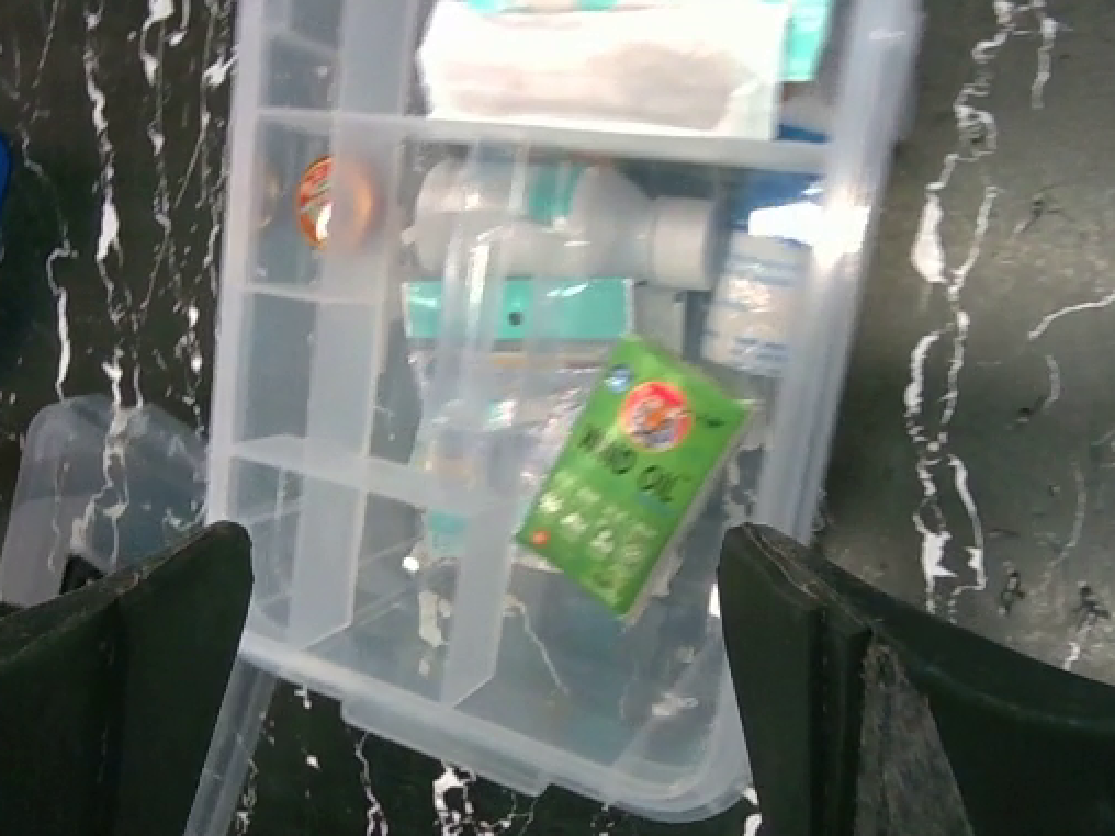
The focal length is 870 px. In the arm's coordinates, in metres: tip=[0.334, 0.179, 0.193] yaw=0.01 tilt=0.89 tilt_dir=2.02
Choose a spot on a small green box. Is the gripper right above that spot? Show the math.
Small green box: at (657, 428)
Spot straight below the gripper: (595, 497)
Error right in the image ~ 0.014 m
Error up in the image ~ 0.016 m
Image right, in the arm's axes = (cos(yaw), sin(yaw)) = (cos(0.01), sin(0.01)) = (1.000, 0.010)
Image up, in the arm's axes = (-sin(yaw), cos(yaw)) = (-0.010, 1.000)
Move = error right * image right + error up * image up = 0.014 * (1.000, 0.010) + 0.016 * (-0.010, 1.000) = (0.014, 0.016) m
Target = tip + move = (0.334, 0.179) + (0.014, 0.016) = (0.348, 0.195) m
Length of the move = sqrt(0.014**2 + 0.016**2) = 0.021 m
Lined up (within 0.02 m)? 0.021 >= 0.02, so no
